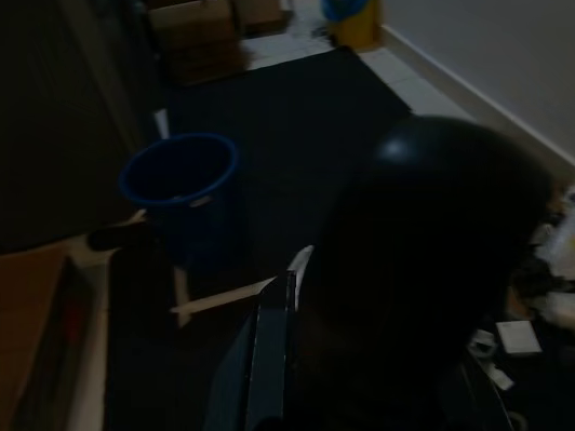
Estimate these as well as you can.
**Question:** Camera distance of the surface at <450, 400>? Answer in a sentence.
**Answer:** The distance from the camera to the surface at <450, 400> is 7.2 centimeters.

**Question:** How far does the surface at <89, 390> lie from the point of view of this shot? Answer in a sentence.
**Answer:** From the lens, the surface at <89, 390> is about 92.3 centimeters away.

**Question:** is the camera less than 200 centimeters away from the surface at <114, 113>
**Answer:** Yes

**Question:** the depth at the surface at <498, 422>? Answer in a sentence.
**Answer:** Measured from the camera, the surface at <498, 422> is 7.1 centimeters away.

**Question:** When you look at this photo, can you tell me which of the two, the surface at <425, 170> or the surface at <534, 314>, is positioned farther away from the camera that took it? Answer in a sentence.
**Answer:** Of the surface at <425, 170> and the surface at <534, 314>, the one with the larger depth is the surface at <534, 314>.

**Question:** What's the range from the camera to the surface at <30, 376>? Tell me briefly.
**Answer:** The surface at <30, 376> sits 78.6 centimeters from the camera.

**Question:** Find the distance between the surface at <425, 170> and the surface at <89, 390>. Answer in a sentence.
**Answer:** Taking depth into account, the surface at <425, 170> and the surface at <89, 390> are 102.6 centimeters apart.

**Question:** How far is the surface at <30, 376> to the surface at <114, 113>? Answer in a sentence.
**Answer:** The surface at <30, 376> and the surface at <114, 113> are 61.0 centimeters apart.

